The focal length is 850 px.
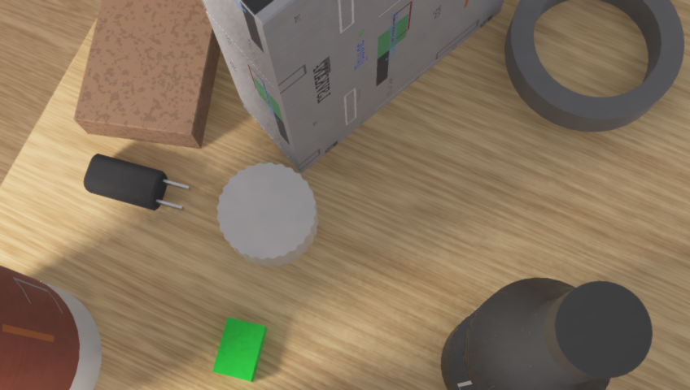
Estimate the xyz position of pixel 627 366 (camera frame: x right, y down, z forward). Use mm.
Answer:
(87, 53, 260)

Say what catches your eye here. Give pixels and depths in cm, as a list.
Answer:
- block (240,349): 48.1 cm
- charger (128,182): 49.5 cm
- bottle (548,338): 27.3 cm

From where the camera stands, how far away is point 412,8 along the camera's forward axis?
16.49 inches

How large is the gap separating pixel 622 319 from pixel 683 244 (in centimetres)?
26.4

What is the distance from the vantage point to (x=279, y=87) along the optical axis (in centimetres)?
37.8

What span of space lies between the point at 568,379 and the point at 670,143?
273mm

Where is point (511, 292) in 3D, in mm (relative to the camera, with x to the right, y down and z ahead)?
(68, 40, 349)

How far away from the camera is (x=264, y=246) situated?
478 mm

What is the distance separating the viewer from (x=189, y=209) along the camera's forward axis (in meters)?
0.513

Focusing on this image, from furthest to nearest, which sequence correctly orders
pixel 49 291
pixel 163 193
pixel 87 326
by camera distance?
pixel 163 193, pixel 87 326, pixel 49 291

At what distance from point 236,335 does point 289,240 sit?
0.203ft

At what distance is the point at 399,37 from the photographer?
440 mm

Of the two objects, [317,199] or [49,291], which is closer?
[49,291]

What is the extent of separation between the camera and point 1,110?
145.9 cm

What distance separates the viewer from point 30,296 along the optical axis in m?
0.406

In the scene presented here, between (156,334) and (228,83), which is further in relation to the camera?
(228,83)

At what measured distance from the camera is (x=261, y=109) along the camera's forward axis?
468 mm

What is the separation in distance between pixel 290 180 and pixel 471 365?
0.576 feet
